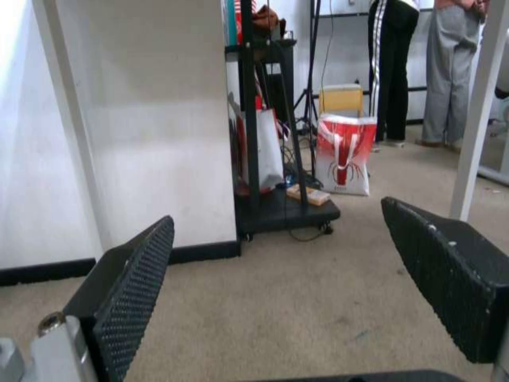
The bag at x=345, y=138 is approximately 0.25 m in width.
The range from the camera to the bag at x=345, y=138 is 1.33 m.
